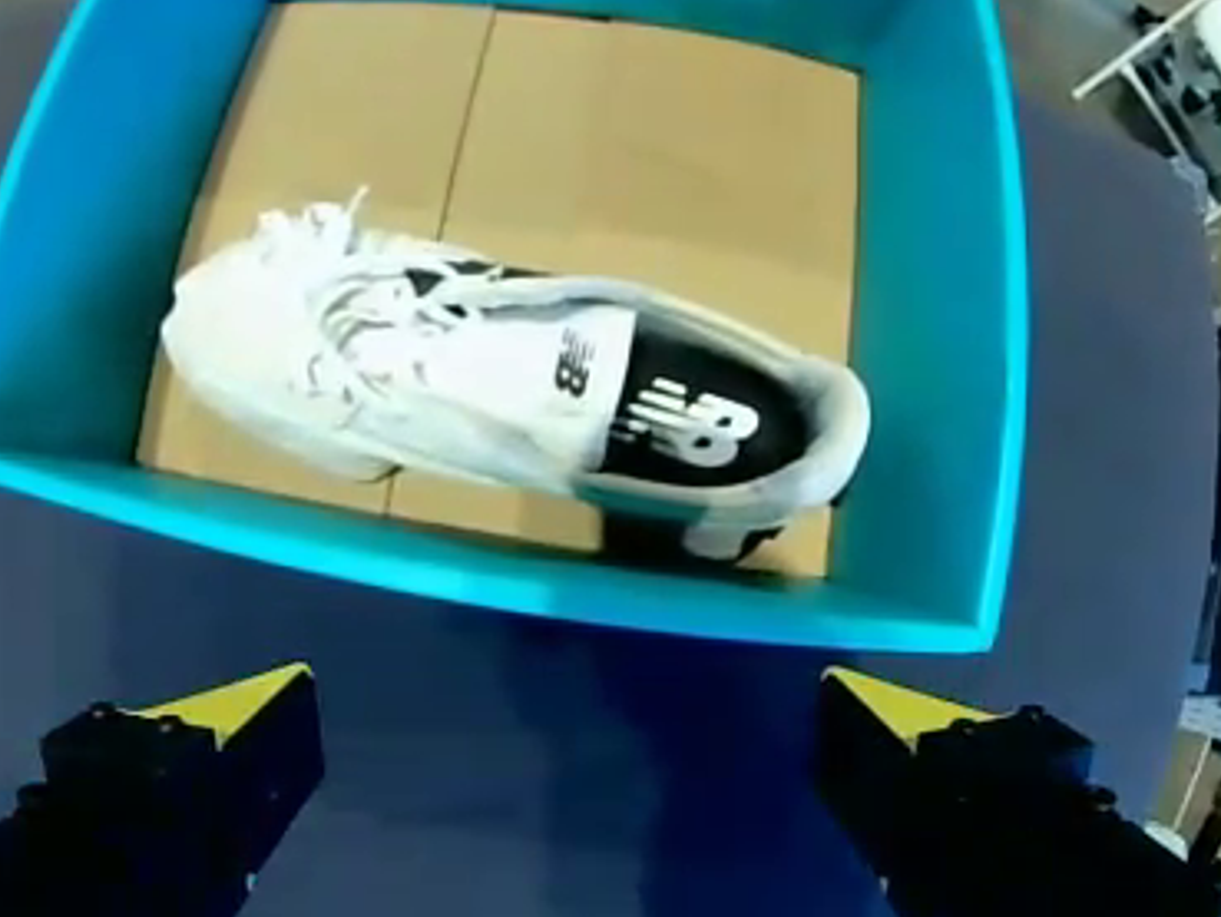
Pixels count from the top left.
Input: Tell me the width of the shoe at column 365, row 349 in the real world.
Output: Around 0.072 metres across.
